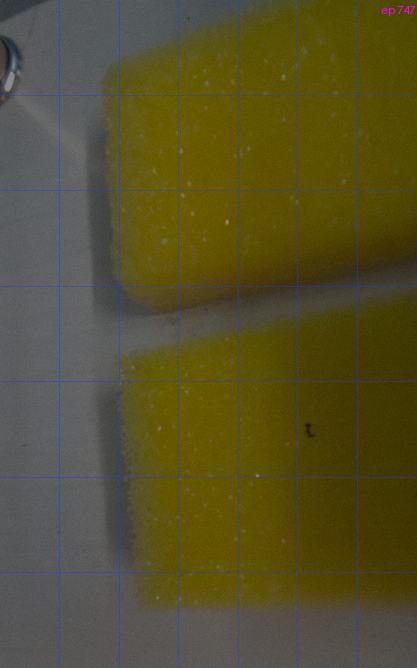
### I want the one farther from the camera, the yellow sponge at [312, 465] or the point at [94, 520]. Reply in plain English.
The point at [94, 520] is the more distant one.

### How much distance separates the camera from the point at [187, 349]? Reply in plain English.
It's 11.5 cm away.

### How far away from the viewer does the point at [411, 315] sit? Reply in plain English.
I'd estimate 10.1 cm.

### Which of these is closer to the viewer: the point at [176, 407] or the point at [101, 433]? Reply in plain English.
That would be the point at [176, 407].

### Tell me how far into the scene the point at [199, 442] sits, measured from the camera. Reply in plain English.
10.7 cm from the camera.

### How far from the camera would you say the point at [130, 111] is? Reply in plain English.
Looks like 14.4 cm.

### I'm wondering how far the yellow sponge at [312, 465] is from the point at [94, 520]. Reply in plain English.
About 7.3 cm.

